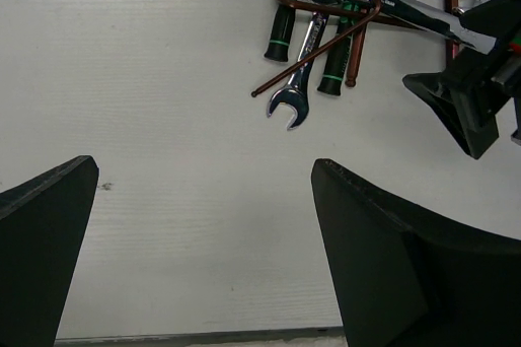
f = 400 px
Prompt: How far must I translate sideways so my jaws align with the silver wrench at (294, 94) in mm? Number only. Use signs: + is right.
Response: +66

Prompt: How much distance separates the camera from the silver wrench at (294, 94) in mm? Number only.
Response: 326

